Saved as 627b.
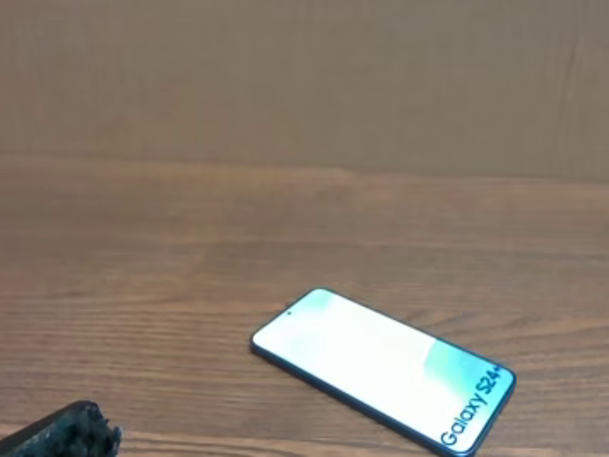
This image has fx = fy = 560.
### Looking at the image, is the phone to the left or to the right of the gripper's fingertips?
right

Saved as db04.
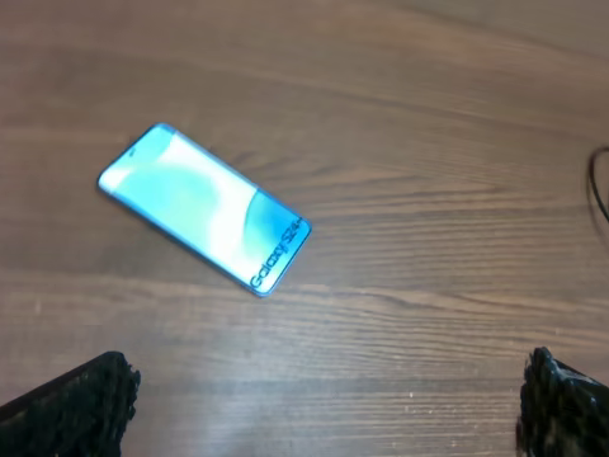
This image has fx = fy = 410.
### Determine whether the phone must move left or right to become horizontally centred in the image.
right

